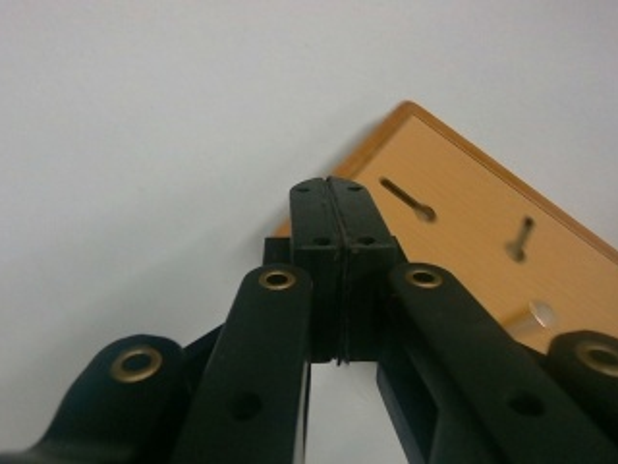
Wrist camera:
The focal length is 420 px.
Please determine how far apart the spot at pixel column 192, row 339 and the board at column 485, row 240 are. 13.5 centimetres
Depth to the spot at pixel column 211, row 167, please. 19.6 centimetres
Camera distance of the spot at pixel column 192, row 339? 15.6 centimetres
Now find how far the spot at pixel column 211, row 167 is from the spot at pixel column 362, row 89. 11.0 centimetres
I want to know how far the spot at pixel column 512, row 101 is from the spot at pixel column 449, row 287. 26.1 centimetres
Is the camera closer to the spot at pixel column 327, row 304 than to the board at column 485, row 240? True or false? True
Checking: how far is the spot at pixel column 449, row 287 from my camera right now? 7.5 centimetres
